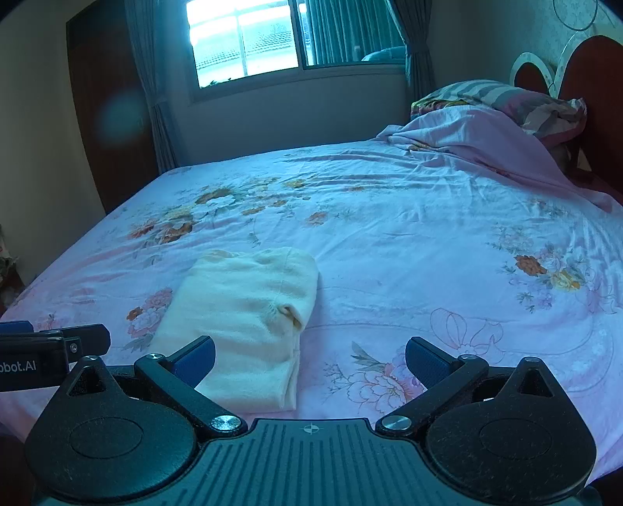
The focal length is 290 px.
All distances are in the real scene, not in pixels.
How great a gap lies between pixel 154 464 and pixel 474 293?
40.4cm

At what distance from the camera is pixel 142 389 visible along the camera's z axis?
74 millimetres

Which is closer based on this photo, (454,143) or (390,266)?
(390,266)

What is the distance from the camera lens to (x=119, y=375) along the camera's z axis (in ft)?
0.237

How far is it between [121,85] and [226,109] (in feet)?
3.360

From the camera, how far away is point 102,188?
2213 mm

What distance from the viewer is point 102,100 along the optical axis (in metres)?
1.736

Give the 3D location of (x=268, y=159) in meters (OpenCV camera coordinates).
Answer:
(-0.184, -0.485, 1.217)

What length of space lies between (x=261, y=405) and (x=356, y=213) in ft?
1.471

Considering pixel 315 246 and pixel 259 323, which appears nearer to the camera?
pixel 259 323

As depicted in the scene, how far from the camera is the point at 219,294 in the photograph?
0.379 m

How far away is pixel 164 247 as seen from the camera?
24.26 inches

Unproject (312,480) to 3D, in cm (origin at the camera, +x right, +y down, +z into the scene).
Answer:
(0.0, 3.8, 4.2)

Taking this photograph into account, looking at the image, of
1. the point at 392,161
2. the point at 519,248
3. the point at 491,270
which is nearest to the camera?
the point at 491,270

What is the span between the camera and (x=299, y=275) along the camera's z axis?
400 mm

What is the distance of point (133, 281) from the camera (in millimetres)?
511

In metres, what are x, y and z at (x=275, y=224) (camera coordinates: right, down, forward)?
(-0.074, -0.095, 0.615)

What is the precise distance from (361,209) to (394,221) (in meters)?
0.094

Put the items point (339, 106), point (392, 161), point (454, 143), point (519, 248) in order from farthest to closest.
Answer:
point (339, 106) > point (392, 161) > point (454, 143) > point (519, 248)

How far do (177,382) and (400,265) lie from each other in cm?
40.0

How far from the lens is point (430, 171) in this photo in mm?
789

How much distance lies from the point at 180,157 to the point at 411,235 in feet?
6.706
